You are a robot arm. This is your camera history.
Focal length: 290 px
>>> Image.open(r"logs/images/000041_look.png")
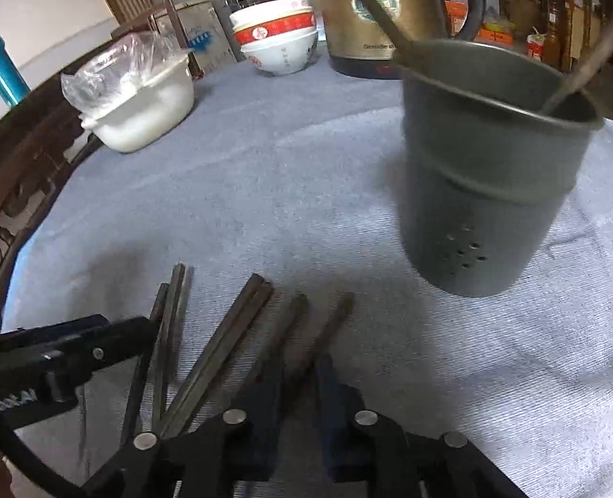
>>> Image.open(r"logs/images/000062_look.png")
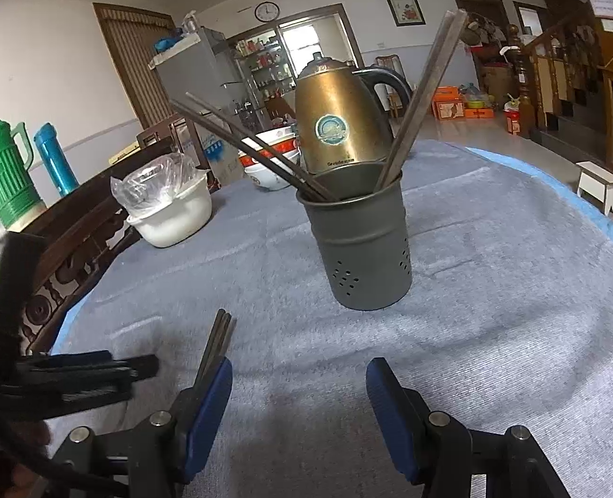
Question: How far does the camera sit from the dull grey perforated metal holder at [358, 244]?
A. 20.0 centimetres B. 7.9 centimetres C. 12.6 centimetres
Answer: A

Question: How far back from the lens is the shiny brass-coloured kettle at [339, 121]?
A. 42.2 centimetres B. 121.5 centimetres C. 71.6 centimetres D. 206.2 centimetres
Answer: A

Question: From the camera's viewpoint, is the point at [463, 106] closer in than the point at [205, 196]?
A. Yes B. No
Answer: B

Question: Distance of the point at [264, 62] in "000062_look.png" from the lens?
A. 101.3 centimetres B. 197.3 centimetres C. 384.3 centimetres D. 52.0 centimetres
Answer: C

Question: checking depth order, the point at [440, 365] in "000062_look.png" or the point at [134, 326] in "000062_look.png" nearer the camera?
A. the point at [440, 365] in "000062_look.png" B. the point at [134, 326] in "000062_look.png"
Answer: A

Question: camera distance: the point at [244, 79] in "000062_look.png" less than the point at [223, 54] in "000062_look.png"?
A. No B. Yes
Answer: A

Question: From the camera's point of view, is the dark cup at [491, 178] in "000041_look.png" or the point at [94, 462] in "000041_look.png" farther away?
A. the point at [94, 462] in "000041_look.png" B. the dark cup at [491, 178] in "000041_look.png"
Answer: A

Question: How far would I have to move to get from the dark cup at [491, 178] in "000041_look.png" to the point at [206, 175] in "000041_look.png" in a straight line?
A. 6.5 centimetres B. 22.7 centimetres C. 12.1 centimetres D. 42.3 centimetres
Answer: B

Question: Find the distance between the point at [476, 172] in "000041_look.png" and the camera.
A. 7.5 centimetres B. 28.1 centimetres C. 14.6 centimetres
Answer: A

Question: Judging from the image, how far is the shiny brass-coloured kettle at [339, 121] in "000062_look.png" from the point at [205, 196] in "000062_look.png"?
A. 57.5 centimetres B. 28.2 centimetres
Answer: B

